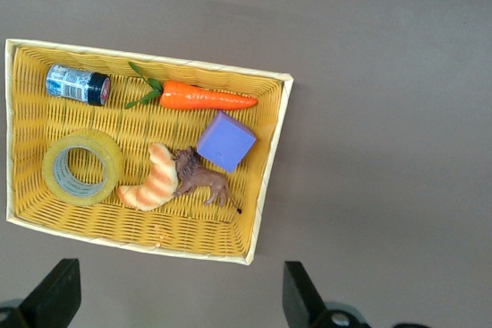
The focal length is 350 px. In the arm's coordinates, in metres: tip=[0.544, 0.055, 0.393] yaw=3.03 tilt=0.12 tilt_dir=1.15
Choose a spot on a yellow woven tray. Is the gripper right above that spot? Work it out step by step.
Yellow woven tray: at (189, 228)
Where the gripper would land: (206, 130)
Offset right in the image ≈ -0.031 m
Offset up in the image ≈ -0.166 m
Image right, in the arm's axes = (cos(yaw), sin(yaw)) = (cos(3.03), sin(3.03)) = (-0.994, 0.111)
Image up, in the arm's axes = (-sin(yaw), cos(yaw)) = (-0.111, -0.994)
Move = offset right * image right + offset up * image up = -0.031 * (-0.994, 0.111) + (-0.166) * (-0.111, -0.994) = (0.049, 0.162) m
New position = tip + move = (0.544, 0.055) + (0.049, 0.162) = (0.593, 0.217) m
Distance to move = sqrt(0.049^2 + 0.162^2) = 0.169 m
Lined up (within 0.02 m)? 0.169 >= 0.02, so no
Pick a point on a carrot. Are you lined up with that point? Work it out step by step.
Carrot: at (179, 96)
Where the gripper would land: (206, 130)
Offset right in the image ≈ -0.039 m
Offset up in the image ≈ 0.048 m
Image right, in the arm's axes = (cos(yaw), sin(yaw)) = (cos(3.03), sin(3.03)) = (-0.994, 0.111)
Image up, in the arm's axes = (-sin(yaw), cos(yaw)) = (-0.111, -0.994)
Move = offset right * image right + offset up * image up = -0.039 * (-0.994, 0.111) + 0.048 * (-0.111, -0.994) = (0.033, -0.052) m
New position = tip + move = (0.544, 0.055) + (0.033, -0.052) = (0.577, 0.003) m
Distance to move = sqrt(0.033^2 + (-0.052)^2) = 0.062 m
Lined up (within 0.02 m)? 0.062 >= 0.02, so no
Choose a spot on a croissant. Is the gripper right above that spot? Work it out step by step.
Croissant: at (148, 195)
Where the gripper would land: (206, 130)
Offset right in the image ≈ -0.091 m
Offset up in the image ≈ -0.106 m
Image right, in the arm's axes = (cos(yaw), sin(yaw)) = (cos(3.03), sin(3.03)) = (-0.994, 0.111)
Image up, in the arm's axes = (-sin(yaw), cos(yaw)) = (-0.111, -0.994)
Move = offset right * image right + offset up * image up = -0.091 * (-0.994, 0.111) + (-0.106) * (-0.111, -0.994) = (0.102, 0.095) m
New position = tip + move = (0.544, 0.055) + (0.102, 0.095) = (0.646, 0.150) m
Distance to move = sqrt(0.102^2 + 0.095^2) = 0.139 m
Lined up (within 0.02 m)? 0.139 >= 0.02, so no
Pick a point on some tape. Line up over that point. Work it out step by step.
Tape: at (79, 193)
Where the gripper would land: (206, 130)
Offset right in the image ≈ -0.199 m
Offset up in the image ≈ -0.100 m
Image right, in the arm's axes = (cos(yaw), sin(yaw)) = (cos(3.03), sin(3.03)) = (-0.994, 0.111)
Image up, in the arm's axes = (-sin(yaw), cos(yaw)) = (-0.111, -0.994)
Move = offset right * image right + offset up * image up = -0.199 * (-0.994, 0.111) + (-0.100) * (-0.111, -0.994) = (0.209, 0.077) m
New position = tip + move = (0.544, 0.055) + (0.209, 0.077) = (0.753, 0.132) m
Distance to move = sqrt(0.209^2 + 0.077^2) = 0.223 m
Already lined up (within 0.02 m)? 0.223 >= 0.02, so no
